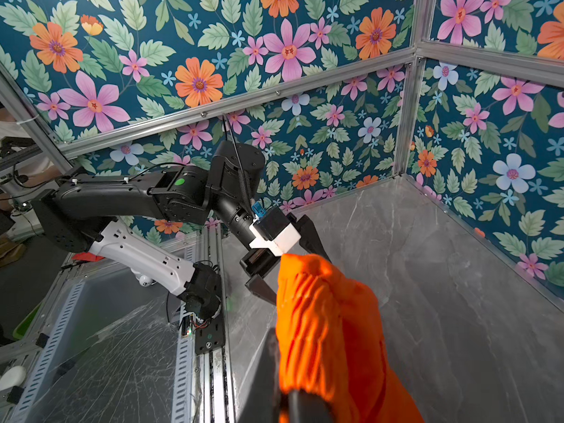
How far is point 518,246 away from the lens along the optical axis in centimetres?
58.6

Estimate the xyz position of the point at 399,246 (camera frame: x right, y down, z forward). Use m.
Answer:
(0.335, 0.094, 0.679)

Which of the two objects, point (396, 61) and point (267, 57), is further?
point (396, 61)

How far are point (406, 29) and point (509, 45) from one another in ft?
0.89

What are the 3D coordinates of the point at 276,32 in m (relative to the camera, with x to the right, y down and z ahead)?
(-0.013, -0.428, 0.591)

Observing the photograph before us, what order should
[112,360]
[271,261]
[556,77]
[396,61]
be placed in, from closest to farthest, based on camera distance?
[271,261] < [556,77] < [112,360] < [396,61]

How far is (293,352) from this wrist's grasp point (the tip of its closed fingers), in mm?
26

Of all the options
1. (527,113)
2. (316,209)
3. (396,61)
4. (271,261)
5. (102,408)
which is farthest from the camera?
(316,209)

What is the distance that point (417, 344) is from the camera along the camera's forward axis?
1.662ft

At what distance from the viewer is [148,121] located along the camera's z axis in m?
0.62

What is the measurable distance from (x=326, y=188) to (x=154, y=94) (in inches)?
24.97

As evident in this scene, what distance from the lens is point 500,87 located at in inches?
20.56

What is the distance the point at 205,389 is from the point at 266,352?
21.80 inches

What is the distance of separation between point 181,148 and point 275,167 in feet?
1.01

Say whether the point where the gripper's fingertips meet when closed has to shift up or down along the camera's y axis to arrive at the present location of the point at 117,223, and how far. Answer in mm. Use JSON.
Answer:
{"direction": "up", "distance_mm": 26}

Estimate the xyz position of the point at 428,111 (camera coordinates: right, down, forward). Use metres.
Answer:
(0.460, -0.294, 0.735)

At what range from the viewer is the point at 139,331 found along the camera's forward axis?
633 mm

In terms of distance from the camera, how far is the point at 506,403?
1.375 ft

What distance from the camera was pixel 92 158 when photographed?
64.6 cm

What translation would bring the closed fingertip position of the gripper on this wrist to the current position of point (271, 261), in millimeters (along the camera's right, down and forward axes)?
(-14, 20, 254)

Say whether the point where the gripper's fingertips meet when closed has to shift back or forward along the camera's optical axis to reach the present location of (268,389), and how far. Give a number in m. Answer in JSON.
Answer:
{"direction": "back", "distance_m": 0.029}

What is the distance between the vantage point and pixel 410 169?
89.7 centimetres

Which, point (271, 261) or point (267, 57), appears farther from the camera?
point (267, 57)

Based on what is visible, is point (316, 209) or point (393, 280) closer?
point (393, 280)

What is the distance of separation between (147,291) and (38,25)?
2.096ft

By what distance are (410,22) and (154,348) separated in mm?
1061

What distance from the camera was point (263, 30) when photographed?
0.58 metres
